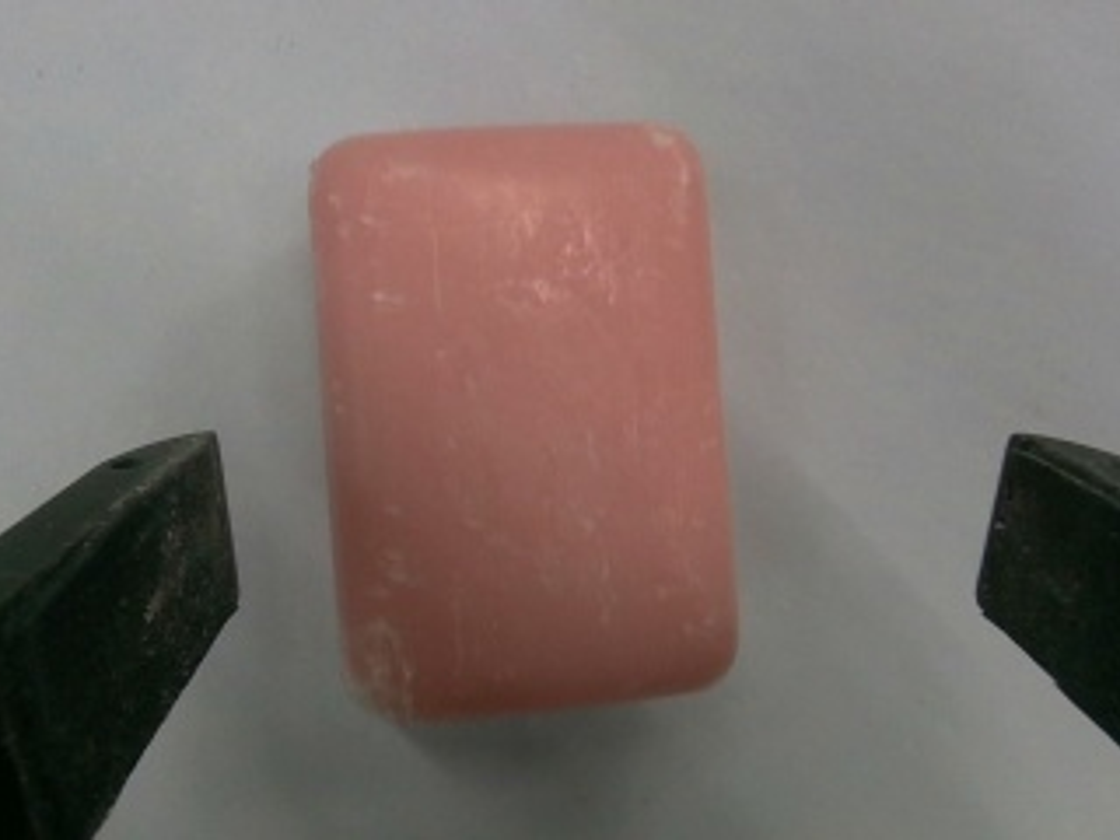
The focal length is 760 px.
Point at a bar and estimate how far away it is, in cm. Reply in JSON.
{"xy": [523, 411], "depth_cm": 9.3}
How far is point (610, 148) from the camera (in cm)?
9.5
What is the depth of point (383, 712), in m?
0.09
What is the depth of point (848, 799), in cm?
12.6
